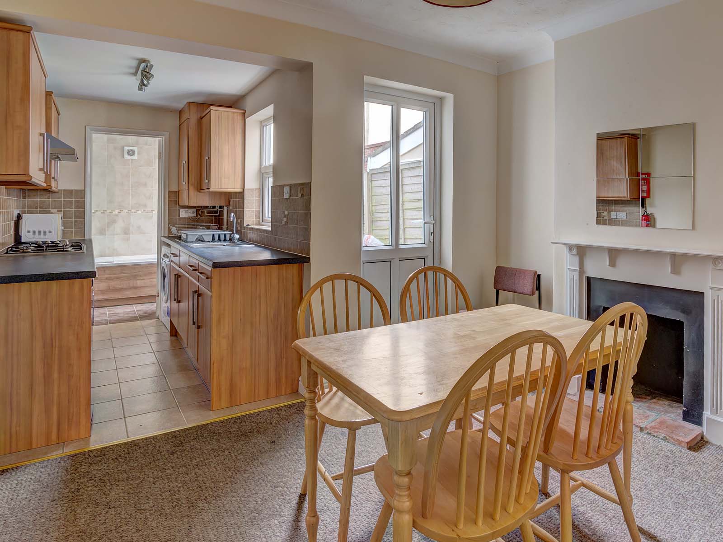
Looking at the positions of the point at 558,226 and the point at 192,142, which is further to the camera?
the point at 192,142

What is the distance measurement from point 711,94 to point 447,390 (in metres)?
2.39

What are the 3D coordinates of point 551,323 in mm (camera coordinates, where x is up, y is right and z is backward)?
(-244, 884, -2123)

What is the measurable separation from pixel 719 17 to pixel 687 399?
2.10 m

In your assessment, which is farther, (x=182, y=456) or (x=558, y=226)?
(x=558, y=226)

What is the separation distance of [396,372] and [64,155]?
3848mm

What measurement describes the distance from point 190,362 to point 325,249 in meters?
1.64

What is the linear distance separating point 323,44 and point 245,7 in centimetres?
53

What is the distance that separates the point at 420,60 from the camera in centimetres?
346

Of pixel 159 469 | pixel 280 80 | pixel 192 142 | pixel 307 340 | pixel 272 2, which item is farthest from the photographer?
pixel 192 142

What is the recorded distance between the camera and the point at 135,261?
6.25 m

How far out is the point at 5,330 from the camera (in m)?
2.26

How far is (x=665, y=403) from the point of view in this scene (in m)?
2.88

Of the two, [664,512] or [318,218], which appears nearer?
[664,512]

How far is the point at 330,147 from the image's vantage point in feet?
10.1

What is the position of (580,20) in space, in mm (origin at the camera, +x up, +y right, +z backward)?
(1643, 1436, -2985)

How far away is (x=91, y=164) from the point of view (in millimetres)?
5059

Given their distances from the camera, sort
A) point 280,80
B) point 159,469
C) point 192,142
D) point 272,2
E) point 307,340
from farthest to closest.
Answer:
1. point 192,142
2. point 280,80
3. point 272,2
4. point 159,469
5. point 307,340

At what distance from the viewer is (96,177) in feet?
21.7

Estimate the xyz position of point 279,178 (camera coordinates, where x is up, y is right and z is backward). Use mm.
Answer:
(724, -636, -3561)

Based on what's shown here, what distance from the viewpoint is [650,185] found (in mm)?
2729

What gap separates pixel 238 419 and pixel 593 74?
316 centimetres

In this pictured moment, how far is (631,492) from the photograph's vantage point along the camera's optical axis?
2050 millimetres
